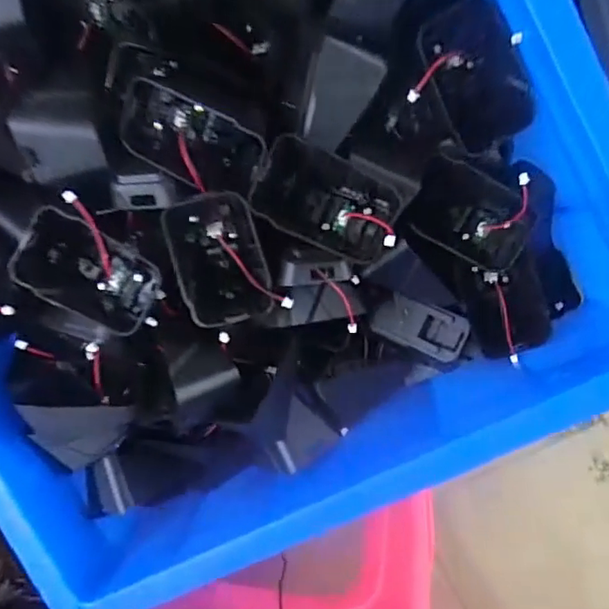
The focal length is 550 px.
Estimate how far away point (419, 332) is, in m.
0.343
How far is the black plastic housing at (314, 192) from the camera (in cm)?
28.1
